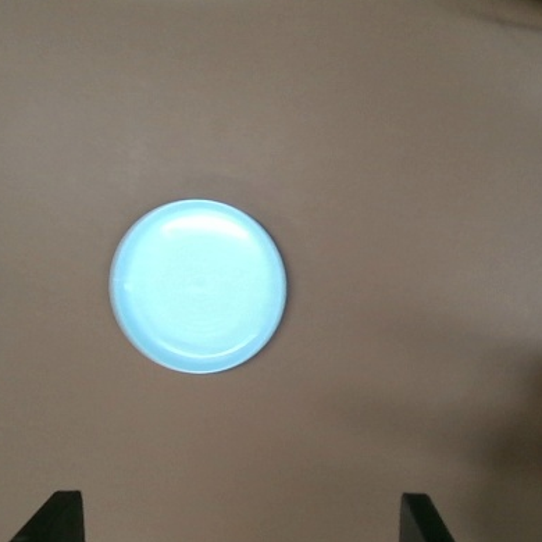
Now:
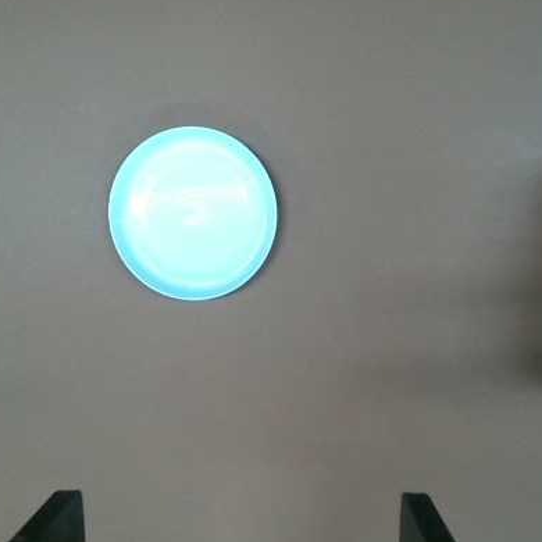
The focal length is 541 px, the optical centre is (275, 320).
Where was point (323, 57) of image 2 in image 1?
[371, 179]
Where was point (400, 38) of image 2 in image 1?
[449, 186]
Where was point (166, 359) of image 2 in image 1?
[128, 413]
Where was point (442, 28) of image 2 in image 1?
[490, 190]
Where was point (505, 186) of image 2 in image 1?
[502, 354]
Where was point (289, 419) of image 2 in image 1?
[231, 506]
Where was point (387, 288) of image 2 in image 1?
[363, 413]
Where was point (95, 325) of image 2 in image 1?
[68, 359]
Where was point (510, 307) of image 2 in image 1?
[473, 467]
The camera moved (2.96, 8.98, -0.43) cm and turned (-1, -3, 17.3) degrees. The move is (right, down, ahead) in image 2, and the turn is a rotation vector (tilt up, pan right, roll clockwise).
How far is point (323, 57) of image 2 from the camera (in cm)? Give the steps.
Same point in image 1: (371, 179)
Lens distortion: small
Without the rotation = (371, 179) rotated by (1, 3, -17.3) degrees = (352, 141)
Shift in y = 141 − 57 = 84 px
Pixels from centre = 141 − 320 = -179 px
Depth = (focal length × move down − pixels from centre × move ahead) ÷ shift = (541 × 8.98 − (-179) × (-0.43)) ÷ 84 = (4858.18 − 76.97) ÷ 84 = 4781.21 ÷ 84 = 56.9 cm
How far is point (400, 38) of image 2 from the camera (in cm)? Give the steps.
Same point in image 1: (449, 186)
Lens distortion: small
Without the rotation = (449, 186) rotated by (1, 3, -17.3) degrees = (431, 123)
Shift in y = 123 − 38 = 85 px
Pixels from centre = 123 − 320 = -197 px
Depth = (focal length × move down − pixels from centre × move ahead) ÷ shift = (541 × 8.98 − (-197) × (-0.43)) ÷ 85 = (4858.18 − 84.71) ÷ 85 = 4773.47 ÷ 85 = 56.2 cm
